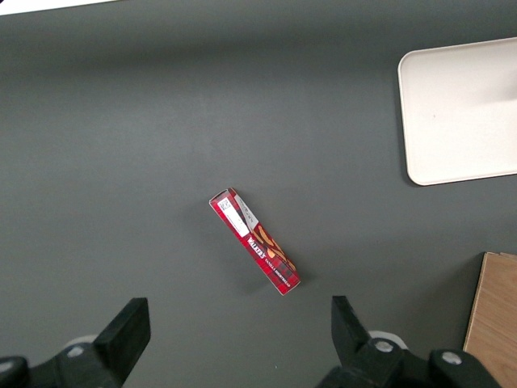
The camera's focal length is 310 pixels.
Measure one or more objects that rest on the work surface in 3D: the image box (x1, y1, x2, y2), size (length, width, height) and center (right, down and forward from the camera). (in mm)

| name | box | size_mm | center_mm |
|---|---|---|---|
| red cookie box | [209, 188, 300, 295] | [213, 48, 108] | [-2, 80, 595] |

